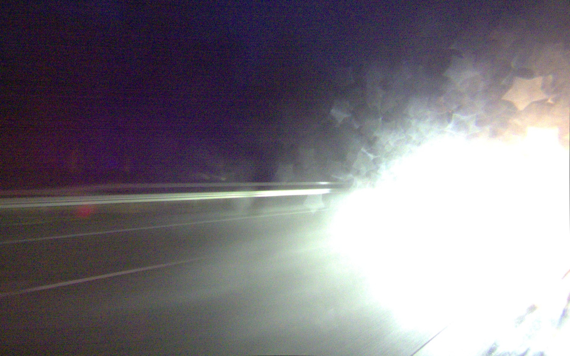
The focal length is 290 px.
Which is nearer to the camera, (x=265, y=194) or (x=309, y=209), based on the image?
(x=309, y=209)

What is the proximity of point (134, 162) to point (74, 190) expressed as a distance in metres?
14.0

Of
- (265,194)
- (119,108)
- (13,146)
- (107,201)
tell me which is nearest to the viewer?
(107,201)

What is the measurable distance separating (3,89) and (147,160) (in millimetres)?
12580

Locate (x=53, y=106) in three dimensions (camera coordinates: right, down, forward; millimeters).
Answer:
(-16101, -4604, 20811)

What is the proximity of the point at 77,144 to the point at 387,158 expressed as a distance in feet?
169

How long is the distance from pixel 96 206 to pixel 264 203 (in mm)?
7658

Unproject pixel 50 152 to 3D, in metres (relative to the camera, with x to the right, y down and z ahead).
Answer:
(-15.69, -1.42, 20.05)

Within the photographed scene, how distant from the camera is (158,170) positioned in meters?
24.6

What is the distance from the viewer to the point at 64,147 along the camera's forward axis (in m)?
20.8

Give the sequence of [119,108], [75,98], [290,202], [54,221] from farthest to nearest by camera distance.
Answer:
1. [119,108]
2. [75,98]
3. [290,202]
4. [54,221]

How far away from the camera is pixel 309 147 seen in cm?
3963

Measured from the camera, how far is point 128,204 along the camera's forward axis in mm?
12832

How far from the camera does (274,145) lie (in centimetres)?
3750

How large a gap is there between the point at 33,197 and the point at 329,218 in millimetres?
9700

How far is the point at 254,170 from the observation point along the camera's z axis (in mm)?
38690

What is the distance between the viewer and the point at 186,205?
43.1 feet

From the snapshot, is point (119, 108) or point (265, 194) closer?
point (265, 194)

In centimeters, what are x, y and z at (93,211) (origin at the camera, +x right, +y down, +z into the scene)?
(-689, 132, 1083)

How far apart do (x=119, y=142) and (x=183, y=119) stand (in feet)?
22.6

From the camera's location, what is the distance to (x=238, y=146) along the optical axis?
29.2 m

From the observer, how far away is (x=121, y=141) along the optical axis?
28827mm

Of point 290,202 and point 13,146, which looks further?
point 13,146
